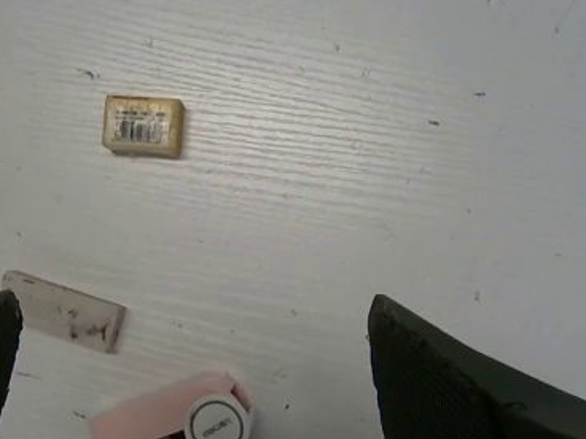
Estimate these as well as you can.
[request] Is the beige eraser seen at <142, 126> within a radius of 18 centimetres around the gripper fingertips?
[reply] Yes.
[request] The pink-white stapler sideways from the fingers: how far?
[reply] Relative to the jaws, the side-to-side position of the pink-white stapler is 1.0 centimetres to the left.
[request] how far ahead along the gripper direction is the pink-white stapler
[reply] Along where the gripper points, the separation between its tips and the pink-white stapler is 1.6 centimetres.
